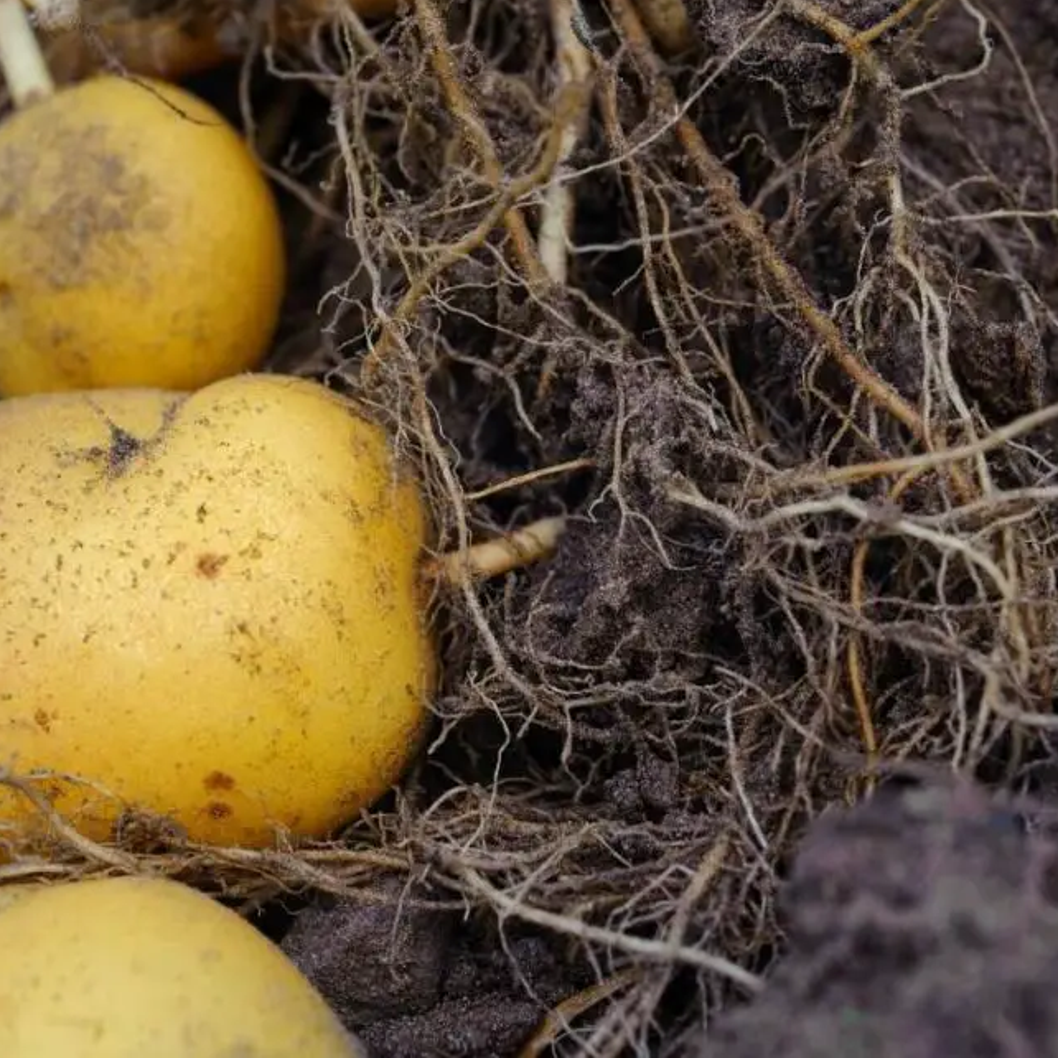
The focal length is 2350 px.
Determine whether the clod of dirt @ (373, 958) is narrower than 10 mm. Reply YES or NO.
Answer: NO
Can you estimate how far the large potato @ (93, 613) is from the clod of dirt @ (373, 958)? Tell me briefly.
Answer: The distance is about 57 mm.
